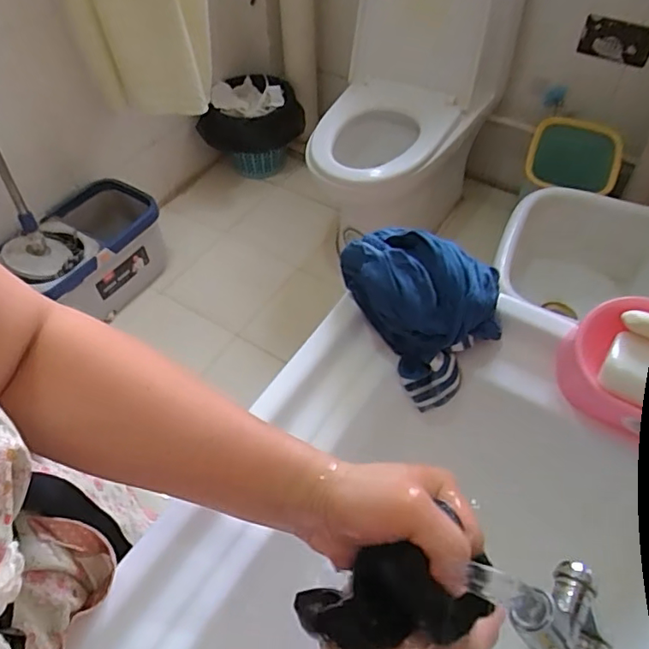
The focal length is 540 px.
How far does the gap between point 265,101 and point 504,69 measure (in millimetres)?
828

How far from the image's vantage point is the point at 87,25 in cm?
132.1

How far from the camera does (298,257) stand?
1.73 meters

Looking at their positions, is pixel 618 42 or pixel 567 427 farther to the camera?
pixel 618 42

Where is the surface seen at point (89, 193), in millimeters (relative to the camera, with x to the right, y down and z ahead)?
(-707, -393, 1616)

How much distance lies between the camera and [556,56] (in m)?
1.51

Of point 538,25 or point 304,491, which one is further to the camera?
point 538,25

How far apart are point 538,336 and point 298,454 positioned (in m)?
0.32

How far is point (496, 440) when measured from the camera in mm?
518

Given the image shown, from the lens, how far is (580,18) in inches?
55.33

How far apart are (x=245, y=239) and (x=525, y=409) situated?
4.720 feet

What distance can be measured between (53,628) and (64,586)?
0.081ft

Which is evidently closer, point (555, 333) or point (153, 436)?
point (153, 436)

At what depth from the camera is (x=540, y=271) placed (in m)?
1.41

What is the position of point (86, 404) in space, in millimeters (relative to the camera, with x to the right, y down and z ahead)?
(-132, 44, 298)

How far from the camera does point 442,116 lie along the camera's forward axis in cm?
146.6

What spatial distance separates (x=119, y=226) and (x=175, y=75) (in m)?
0.44

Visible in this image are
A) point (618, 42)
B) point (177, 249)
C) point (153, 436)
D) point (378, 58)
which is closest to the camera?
point (153, 436)

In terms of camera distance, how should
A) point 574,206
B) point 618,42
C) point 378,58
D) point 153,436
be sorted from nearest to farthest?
1. point 153,436
2. point 574,206
3. point 618,42
4. point 378,58

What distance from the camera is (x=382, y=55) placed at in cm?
157.9

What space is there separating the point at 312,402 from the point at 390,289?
0.14 meters

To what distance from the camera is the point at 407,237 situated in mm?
514

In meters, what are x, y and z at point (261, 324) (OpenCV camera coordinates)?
(-0.217, 0.001, 1.851)
